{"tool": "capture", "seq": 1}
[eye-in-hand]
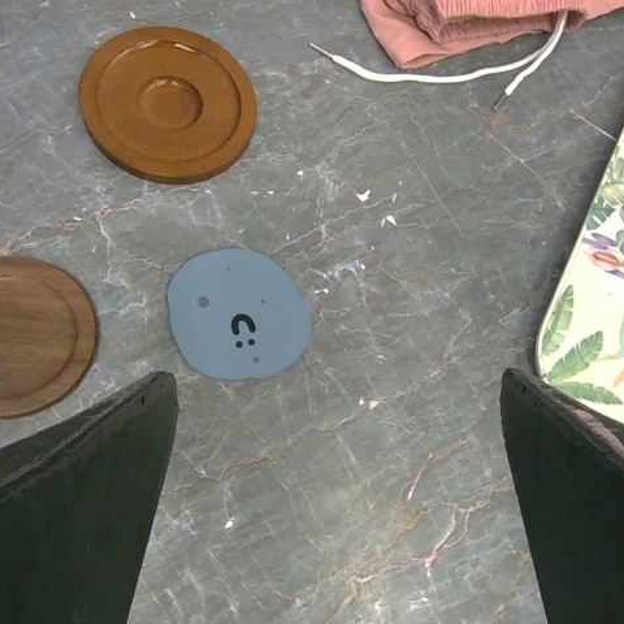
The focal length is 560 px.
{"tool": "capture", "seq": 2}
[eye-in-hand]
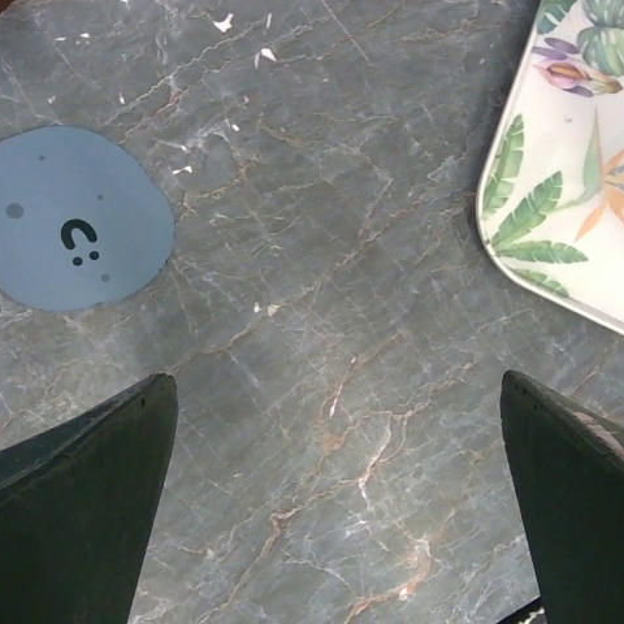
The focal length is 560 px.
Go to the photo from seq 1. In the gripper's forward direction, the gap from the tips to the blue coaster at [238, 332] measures 5 inches.
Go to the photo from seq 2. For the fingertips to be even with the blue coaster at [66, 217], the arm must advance 4 inches.
